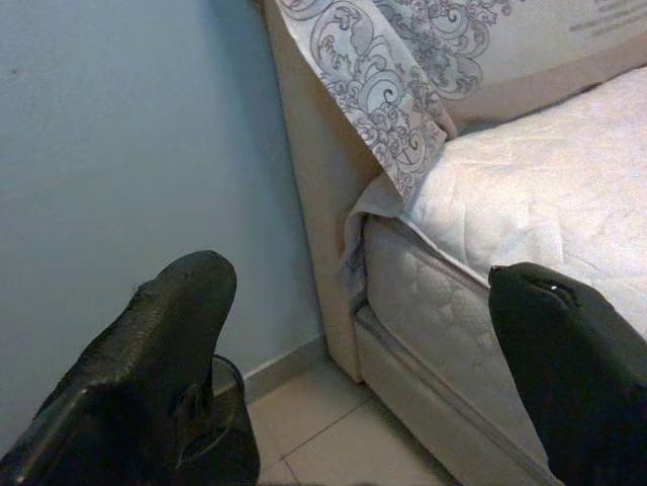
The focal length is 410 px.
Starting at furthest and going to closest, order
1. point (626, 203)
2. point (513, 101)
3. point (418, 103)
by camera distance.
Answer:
1. point (513, 101)
2. point (418, 103)
3. point (626, 203)

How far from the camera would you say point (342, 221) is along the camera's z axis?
2.428ft

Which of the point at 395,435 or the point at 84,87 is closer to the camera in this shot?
the point at 84,87

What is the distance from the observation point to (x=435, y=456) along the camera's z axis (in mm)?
791

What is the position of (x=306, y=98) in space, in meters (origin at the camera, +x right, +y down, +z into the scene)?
(-0.032, -0.228, 0.647)

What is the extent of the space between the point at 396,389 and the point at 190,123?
24.70 inches

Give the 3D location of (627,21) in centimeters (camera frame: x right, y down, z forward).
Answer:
(63.6, -47.0, 86.7)

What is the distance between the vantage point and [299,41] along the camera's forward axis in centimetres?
54.8

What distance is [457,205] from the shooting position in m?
0.581

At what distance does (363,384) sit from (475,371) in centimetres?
40.1

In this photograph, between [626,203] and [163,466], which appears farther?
[626,203]

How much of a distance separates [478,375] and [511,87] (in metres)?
0.514

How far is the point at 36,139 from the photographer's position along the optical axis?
60.9cm

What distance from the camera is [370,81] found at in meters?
0.572

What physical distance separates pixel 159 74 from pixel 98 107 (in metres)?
0.107

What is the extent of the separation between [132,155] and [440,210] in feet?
1.650

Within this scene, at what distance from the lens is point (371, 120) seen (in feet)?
1.863

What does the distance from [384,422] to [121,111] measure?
30.35 inches

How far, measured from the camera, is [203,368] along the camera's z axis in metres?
0.081

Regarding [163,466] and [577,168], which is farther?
[577,168]

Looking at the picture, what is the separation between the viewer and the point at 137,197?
0.706 meters

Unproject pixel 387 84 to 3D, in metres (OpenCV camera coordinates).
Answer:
(0.086, -0.226, 0.583)

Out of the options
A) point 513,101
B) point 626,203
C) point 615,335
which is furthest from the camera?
point 513,101
